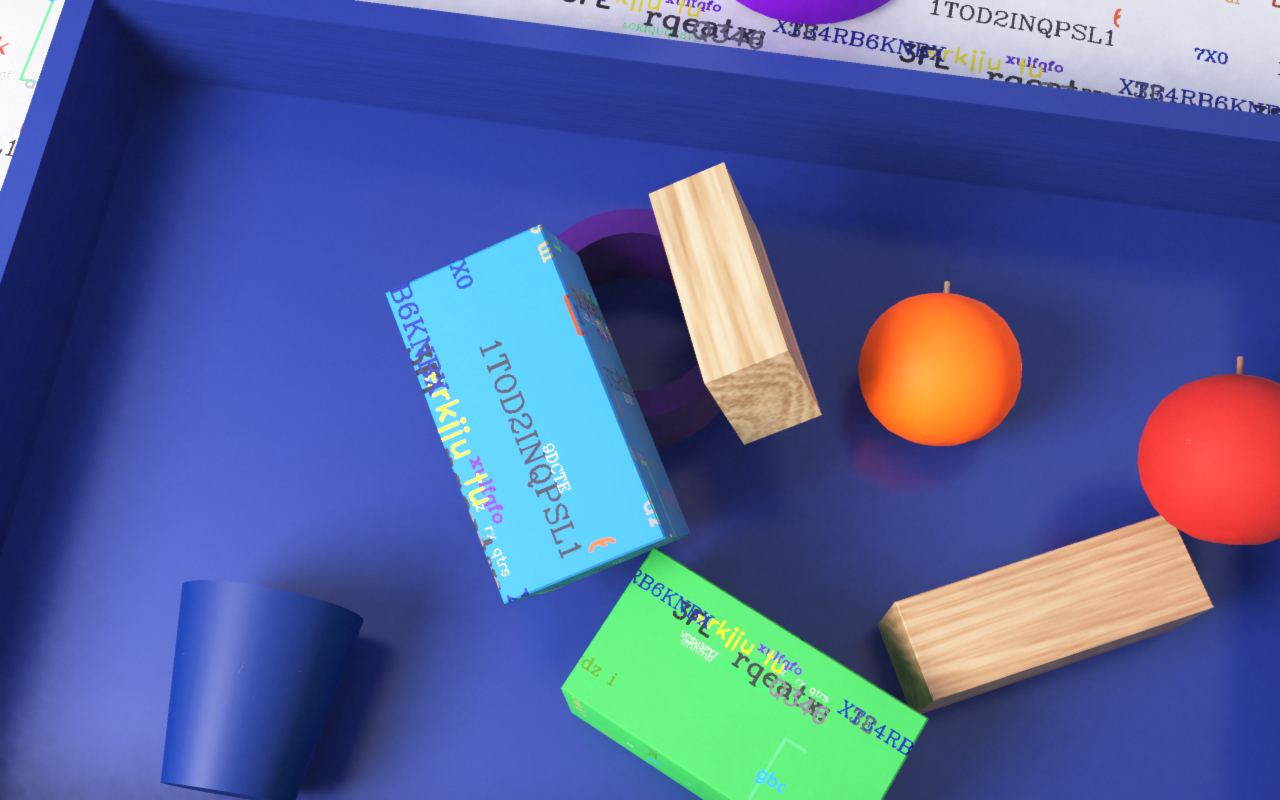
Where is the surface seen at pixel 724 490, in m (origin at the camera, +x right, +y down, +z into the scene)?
(0.039, 0.041, 0.657)

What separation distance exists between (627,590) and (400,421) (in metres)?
0.161

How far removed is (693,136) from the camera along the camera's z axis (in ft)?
2.314

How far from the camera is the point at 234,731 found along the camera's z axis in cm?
55.7

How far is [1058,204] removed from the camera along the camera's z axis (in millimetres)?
703

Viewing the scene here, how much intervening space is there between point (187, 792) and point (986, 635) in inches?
13.51

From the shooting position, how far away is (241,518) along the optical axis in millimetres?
655

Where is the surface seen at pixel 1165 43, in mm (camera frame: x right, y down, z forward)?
(269, -183, 737)

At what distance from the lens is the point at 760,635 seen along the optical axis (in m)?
0.561

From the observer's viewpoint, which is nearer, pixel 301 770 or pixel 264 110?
pixel 301 770

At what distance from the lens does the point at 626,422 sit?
556 millimetres

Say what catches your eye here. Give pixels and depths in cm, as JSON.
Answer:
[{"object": "block", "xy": [733, 305], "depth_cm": 56.0}, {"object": "box", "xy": [734, 697], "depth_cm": 55.3}]

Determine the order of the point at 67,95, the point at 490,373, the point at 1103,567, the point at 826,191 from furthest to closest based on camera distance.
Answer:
the point at 826,191, the point at 67,95, the point at 1103,567, the point at 490,373

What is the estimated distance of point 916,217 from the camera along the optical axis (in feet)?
2.303

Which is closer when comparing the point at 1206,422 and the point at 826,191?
the point at 1206,422

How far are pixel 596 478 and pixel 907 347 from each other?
156 millimetres

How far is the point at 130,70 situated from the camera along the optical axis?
0.712 meters

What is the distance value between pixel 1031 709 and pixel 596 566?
216mm
